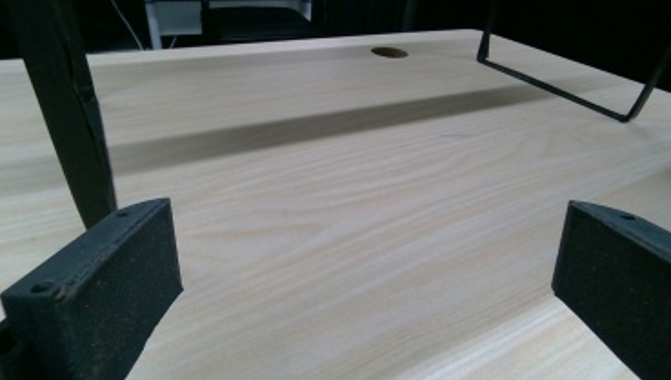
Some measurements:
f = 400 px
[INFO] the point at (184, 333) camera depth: 16.1 cm
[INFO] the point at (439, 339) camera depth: 17.0 cm
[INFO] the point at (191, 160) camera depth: 27.0 cm
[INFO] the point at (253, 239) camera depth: 21.1 cm
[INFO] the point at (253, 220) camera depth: 22.4 cm
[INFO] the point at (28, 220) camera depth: 20.7 cm
